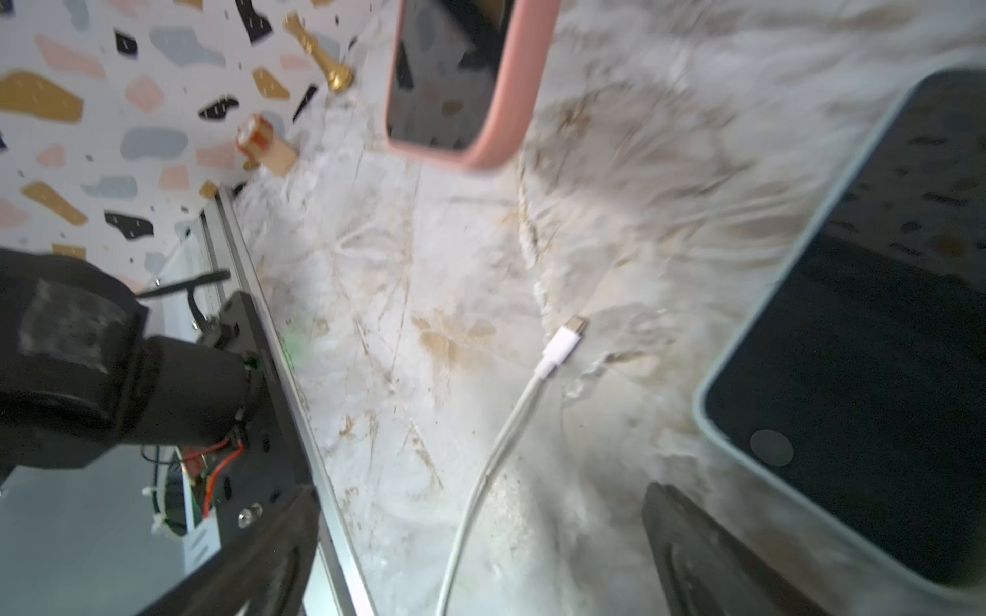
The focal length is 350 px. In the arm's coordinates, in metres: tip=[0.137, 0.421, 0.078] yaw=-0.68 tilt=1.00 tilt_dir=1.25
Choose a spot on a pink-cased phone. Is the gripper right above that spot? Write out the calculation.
Pink-cased phone: pixel (494, 146)
Going straight down, the gripper lands at: (557, 497)
Offset right in the image ≈ 0.025 m, ignoring height (the point only appears left of the landing spot because of the viewpoint)
Offset up in the image ≈ 0.069 m
Image right, in the arm's axes = (cos(yaw), sin(yaw)) = (cos(-0.68), sin(-0.68)) = (0.778, -0.629)
Image up, in the arm's axes = (-sin(yaw), cos(yaw)) = (0.629, 0.778)
Move = offset right × image right + offset up × image up = 0.025 × (0.778, -0.629) + 0.069 × (0.629, 0.778) = (0.063, 0.038) m
New position = tip + move = (0.137, 0.421) + (0.063, 0.038) = (0.200, 0.459) m
Length of the move = √(0.063² + 0.038²) = 0.074 m
Lined up (within 0.02 m)? 0.074 ≥ 0.02, so no
